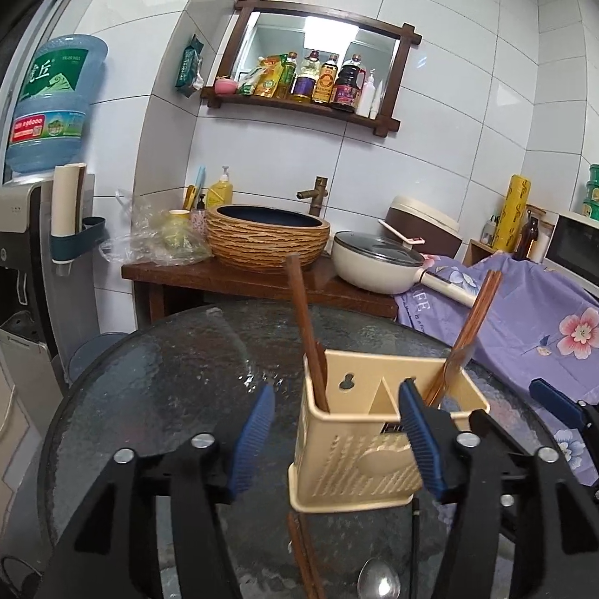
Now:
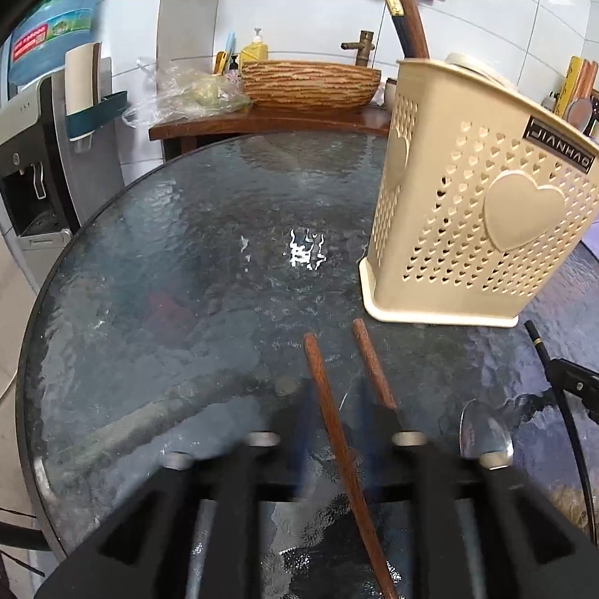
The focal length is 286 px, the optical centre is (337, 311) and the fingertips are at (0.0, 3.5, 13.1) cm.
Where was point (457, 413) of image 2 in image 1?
[357, 571]
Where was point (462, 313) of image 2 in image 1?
[359, 504]
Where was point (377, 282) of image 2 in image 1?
[298, 488]
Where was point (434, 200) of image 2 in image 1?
[322, 468]
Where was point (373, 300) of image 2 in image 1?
[296, 499]
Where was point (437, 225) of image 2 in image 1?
[327, 475]
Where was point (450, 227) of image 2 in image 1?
[337, 474]
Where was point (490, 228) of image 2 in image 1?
[366, 470]
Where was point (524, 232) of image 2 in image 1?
[394, 467]
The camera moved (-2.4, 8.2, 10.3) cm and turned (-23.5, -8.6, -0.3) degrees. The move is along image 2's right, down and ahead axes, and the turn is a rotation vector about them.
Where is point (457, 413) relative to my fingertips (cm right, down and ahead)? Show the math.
In image 1: (357, 571)
Lens distortion: too large to triangulate
Depth by eye ~ 15.2 cm
Right of the camera ~ 7.1 cm
Down from the camera ~ 6.1 cm
From the fingertips = (right, down, depth) - fingertips = (7.1, 6.1, 15.2) - (0.0, 3.5, 13.1) = (7.1, 2.6, 2.1) cm
If I closed now, would that point be between the fingertips? no
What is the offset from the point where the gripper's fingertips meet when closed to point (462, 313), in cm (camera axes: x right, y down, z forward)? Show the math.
In image 1: (359, 504)
Lens distortion: too large to triangulate
Depth by eye ~ 18.9 cm
Right of the camera ~ 8.9 cm
Down from the camera ~ 0.1 cm
From the fingertips = (right, down, depth) - fingertips = (8.9, 0.1, 18.9) - (0.0, 3.5, 13.1) = (8.9, -3.4, 5.8) cm
If I closed now, would that point be between the fingertips? no
